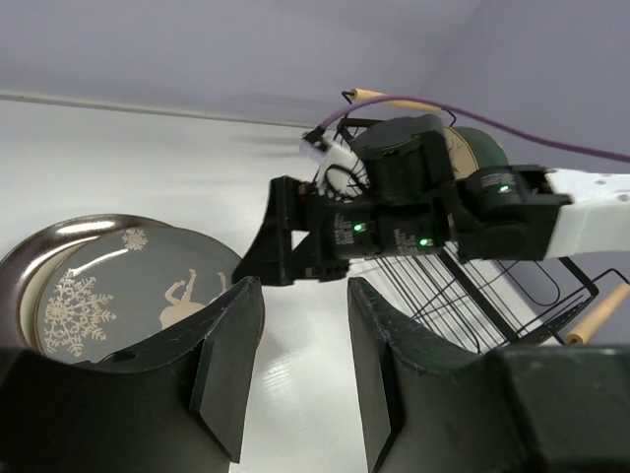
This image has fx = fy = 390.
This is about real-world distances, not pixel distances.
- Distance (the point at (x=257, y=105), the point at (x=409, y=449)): 82.7 centimeters
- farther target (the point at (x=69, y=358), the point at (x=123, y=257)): the point at (x=123, y=257)
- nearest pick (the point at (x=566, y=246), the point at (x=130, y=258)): the point at (x=566, y=246)
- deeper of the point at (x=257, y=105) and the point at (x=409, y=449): the point at (x=257, y=105)
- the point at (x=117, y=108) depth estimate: 65.4 centimeters
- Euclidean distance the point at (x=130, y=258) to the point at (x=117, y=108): 36.2 centimeters
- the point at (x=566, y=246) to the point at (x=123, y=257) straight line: 43.0 centimeters
